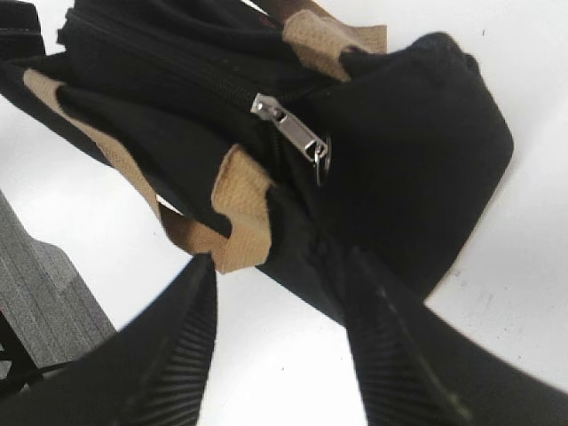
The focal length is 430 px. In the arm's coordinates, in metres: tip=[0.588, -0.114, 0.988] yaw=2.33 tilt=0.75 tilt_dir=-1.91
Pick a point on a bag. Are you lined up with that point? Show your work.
Bag: pixel (247, 92)
Where the gripper would land if lowered straight down: (389, 292)
Error right in the image ≈ -0.026 m
Error up in the image ≈ 0.077 m
Image right, in the arm's axes = (cos(yaw), sin(yaw)) = (cos(2.33), sin(2.33)) = (-0.688, 0.725)
Image up, in the arm's axes = (-sin(yaw), cos(yaw)) = (-0.725, -0.688)
Move = error right × image right + error up × image up = -0.026 × (-0.688, 0.725) + 0.077 × (-0.725, -0.688) = (-0.038, -0.072) m
Goal = tip + move = (0.588, -0.114) + (-0.038, -0.072) = (0.550, -0.186) m
Distance to move = √((-0.038)² + (-0.072)²) = 0.081 m
Lined up (within 0.02 m)? 0.081 ≥ 0.02, so no
